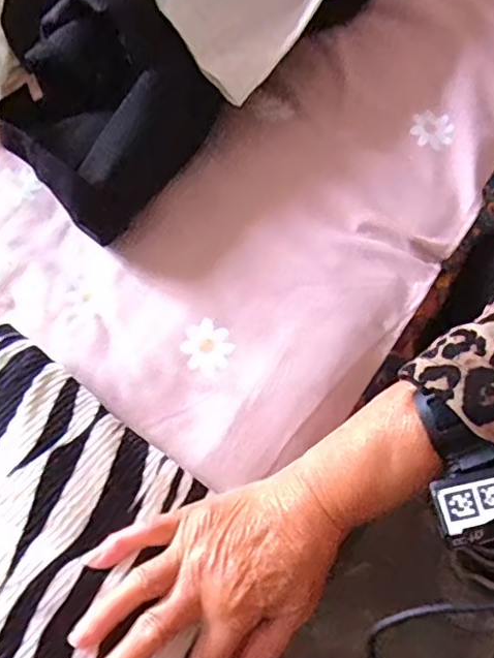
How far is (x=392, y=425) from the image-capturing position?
12.83 inches

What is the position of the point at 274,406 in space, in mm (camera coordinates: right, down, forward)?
(21, 57, 411)

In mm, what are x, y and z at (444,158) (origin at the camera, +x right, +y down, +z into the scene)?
(163, -132, 504)

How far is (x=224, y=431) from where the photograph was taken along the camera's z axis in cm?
40.2

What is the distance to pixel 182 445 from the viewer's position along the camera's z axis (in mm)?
399

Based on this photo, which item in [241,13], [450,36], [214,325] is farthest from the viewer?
[450,36]

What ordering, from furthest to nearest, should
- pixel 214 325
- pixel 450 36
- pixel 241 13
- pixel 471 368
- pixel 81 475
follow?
pixel 450 36, pixel 241 13, pixel 214 325, pixel 81 475, pixel 471 368

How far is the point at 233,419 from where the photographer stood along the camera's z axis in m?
0.41

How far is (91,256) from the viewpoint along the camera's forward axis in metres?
0.49

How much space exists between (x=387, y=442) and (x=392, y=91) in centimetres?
35.8

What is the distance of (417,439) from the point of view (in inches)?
12.52

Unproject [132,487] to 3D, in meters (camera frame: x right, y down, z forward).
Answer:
(-0.068, 0.100, 0.364)

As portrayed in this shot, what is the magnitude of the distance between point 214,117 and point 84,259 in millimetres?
160

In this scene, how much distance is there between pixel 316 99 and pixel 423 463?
36.6 centimetres

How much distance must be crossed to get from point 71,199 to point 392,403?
270 millimetres

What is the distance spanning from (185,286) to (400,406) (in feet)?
0.65

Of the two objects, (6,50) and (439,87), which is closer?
(439,87)

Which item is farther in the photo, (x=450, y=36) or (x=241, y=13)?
(x=450, y=36)

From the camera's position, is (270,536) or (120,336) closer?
(270,536)

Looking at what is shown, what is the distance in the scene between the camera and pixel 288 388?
41.6cm

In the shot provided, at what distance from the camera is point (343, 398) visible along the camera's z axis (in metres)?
0.42

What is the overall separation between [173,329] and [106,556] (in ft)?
0.56

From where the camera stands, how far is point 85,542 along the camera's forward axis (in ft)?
1.12
